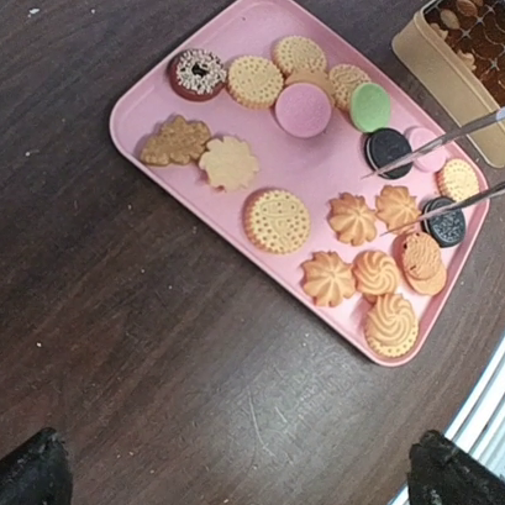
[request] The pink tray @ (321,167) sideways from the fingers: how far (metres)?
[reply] Right by 0.066 meters
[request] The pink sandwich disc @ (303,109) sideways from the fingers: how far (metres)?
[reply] Right by 0.050 meters
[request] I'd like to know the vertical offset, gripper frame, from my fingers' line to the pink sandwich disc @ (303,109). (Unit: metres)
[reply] Up by 0.054 meters
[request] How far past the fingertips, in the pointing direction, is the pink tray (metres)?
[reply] 0.263 meters
